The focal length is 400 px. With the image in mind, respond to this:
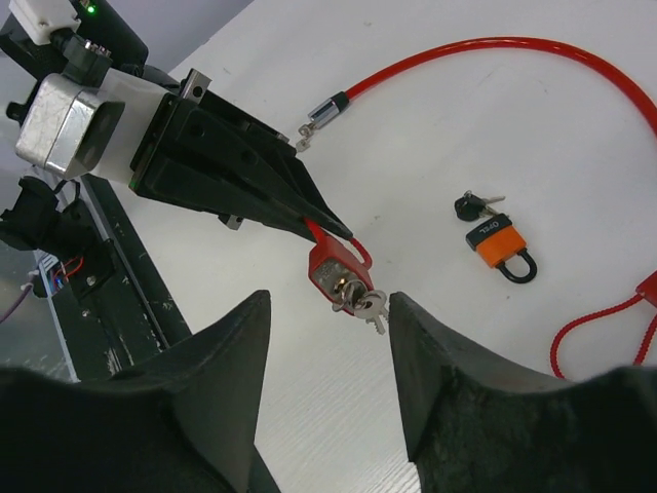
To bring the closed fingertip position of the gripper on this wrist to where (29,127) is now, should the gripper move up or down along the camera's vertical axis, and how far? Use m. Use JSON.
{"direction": "up", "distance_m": 0.072}

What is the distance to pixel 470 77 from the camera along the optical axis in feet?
1.731

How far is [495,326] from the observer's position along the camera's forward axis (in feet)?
1.276

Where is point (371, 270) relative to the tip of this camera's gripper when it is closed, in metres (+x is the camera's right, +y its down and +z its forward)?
(0.045, 0.003, 0.308)

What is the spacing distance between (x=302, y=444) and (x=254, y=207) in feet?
0.891

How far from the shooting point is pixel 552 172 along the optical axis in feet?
1.430

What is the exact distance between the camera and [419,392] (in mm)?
93

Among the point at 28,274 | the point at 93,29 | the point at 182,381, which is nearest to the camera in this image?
the point at 182,381

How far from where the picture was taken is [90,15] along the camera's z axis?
0.229m

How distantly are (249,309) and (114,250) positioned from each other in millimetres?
577

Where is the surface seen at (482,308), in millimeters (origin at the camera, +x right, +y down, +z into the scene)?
(150, 57, 399)

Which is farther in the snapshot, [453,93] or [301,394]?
[453,93]

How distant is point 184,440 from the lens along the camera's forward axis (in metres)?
0.060

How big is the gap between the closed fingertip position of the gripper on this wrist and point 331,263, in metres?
0.038

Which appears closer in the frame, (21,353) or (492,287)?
(492,287)

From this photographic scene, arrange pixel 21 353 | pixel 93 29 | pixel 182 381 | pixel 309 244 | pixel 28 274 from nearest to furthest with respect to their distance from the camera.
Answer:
pixel 182 381, pixel 93 29, pixel 309 244, pixel 21 353, pixel 28 274

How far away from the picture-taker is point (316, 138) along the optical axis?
22.56 inches

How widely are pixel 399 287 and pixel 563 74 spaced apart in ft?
1.087

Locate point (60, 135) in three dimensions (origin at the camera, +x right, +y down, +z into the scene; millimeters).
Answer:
(-120, -51, 175)

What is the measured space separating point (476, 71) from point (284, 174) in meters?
0.392

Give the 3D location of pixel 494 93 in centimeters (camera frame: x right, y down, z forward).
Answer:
(20.5, -19.9, 50.5)

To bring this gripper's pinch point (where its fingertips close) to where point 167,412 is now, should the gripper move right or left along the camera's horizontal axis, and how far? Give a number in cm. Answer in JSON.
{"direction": "left", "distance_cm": 2.1}

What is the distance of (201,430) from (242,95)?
68.1cm

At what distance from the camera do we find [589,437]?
0.037 metres

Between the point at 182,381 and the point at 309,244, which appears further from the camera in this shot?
the point at 309,244

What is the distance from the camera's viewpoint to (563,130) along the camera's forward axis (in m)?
0.452

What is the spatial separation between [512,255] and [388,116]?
10.13 inches
